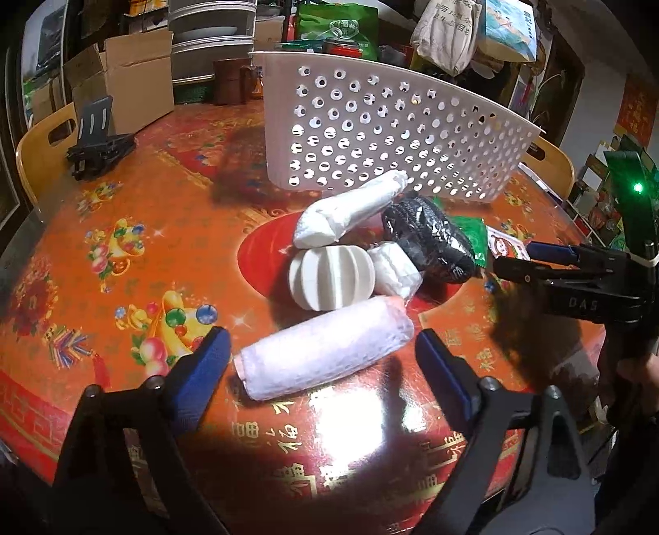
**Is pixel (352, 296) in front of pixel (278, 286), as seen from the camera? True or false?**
true

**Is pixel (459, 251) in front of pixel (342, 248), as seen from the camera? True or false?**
false

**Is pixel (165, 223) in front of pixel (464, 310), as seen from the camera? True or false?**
false

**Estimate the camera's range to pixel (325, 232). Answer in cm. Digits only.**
11.3

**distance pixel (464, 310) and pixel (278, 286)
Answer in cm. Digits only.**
13.1

